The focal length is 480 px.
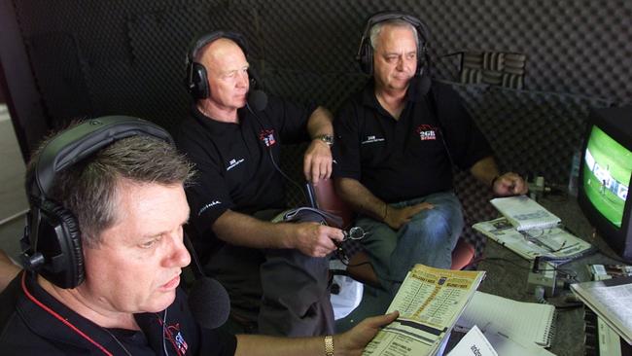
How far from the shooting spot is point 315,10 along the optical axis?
2.59m

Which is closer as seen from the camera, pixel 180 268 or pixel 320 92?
pixel 180 268

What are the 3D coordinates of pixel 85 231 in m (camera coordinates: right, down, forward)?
(-0.43, 0.10, 0.88)

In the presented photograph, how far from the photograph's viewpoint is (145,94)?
3.54 meters

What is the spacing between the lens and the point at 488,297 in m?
1.34

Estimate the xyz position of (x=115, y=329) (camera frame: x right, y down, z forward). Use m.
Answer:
(-0.43, 0.33, 1.03)

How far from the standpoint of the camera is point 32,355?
848 millimetres

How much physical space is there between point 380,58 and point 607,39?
917 mm

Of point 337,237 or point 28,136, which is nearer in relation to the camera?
point 337,237

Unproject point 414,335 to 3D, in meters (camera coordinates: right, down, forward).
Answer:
(0.22, 0.35, 1.07)

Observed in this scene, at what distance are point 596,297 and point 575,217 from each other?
2.09 feet

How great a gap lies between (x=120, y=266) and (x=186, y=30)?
2.48m

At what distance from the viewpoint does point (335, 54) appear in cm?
264

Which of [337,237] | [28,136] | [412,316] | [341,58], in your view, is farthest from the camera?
[28,136]

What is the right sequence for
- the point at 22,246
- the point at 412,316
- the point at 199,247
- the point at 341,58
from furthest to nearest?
the point at 341,58, the point at 199,247, the point at 412,316, the point at 22,246

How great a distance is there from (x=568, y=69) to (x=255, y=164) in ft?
4.68

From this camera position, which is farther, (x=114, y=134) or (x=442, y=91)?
(x=442, y=91)

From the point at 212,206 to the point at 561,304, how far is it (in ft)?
4.10

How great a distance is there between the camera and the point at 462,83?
7.60ft

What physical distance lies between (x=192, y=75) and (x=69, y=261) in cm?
128

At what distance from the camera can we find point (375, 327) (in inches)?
48.1

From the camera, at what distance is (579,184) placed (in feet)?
5.82

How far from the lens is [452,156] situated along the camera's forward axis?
7.46 ft
